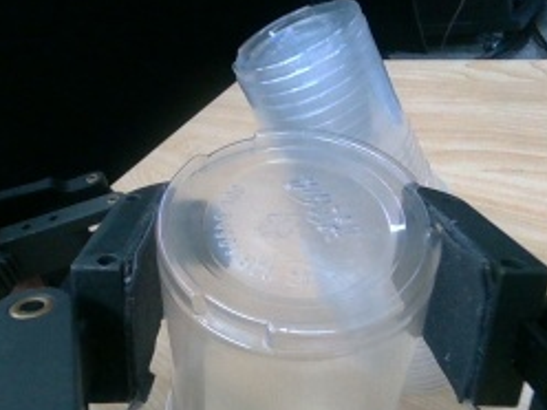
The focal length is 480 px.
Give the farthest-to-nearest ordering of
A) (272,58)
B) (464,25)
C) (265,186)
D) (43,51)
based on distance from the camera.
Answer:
(464,25) → (43,51) → (272,58) → (265,186)

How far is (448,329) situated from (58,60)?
1159mm

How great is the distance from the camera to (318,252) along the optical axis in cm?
8.3

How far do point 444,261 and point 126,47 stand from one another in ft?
3.980

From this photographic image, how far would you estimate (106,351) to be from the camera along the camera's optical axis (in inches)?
2.64

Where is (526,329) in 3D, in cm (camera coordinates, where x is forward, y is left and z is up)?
(7.4, -3.7, -1.8)

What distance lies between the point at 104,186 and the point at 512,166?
0.928 ft

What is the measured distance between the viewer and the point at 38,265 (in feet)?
0.560

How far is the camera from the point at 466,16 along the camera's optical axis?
5.148 feet

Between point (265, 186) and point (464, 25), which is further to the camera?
point (464, 25)

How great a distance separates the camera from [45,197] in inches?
7.07

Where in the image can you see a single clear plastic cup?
(290, 256)

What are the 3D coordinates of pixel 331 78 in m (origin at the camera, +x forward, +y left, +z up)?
(0.162, -0.019, 0.042)

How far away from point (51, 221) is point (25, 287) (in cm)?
2.9

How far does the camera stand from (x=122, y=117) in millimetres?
1192

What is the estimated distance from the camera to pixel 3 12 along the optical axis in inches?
37.55

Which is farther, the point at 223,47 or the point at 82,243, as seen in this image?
the point at 223,47

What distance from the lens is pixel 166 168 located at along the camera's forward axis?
56.4 centimetres
